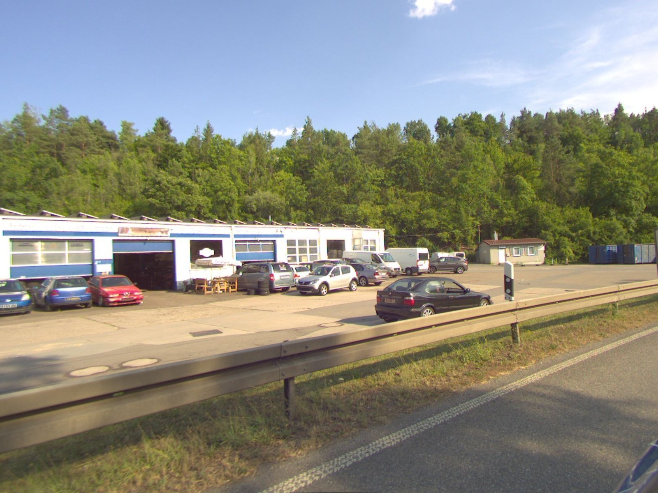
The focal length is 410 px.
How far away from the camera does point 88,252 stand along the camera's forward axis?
23.0 m

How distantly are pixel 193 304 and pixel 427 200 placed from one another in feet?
191

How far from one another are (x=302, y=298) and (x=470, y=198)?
58590 mm

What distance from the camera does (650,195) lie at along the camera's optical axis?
7137cm

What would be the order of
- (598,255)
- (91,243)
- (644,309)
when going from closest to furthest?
(644,309), (91,243), (598,255)

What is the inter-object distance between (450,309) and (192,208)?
184 feet

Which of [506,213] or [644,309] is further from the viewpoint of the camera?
[506,213]

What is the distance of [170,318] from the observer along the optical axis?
14.8 meters

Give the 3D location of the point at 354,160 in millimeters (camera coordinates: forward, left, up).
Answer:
(73697, -4653, 14952)

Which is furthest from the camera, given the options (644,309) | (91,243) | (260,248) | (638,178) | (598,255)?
(638,178)

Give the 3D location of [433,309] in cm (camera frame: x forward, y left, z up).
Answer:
(1154, -297, -172)

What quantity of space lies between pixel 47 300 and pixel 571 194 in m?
74.2

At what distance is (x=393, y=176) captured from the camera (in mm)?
79425

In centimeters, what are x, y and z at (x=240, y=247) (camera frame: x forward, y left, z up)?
(3021, 650, -4)

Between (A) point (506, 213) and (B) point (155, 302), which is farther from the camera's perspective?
(A) point (506, 213)

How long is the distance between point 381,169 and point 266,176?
71.5 ft

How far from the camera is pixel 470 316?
13184 mm

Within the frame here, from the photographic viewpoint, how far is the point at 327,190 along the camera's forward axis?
2804 inches

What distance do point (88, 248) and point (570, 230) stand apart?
66.0 m

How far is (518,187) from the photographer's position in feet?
257

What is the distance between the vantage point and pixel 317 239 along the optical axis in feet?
116

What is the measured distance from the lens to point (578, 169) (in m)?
70.6
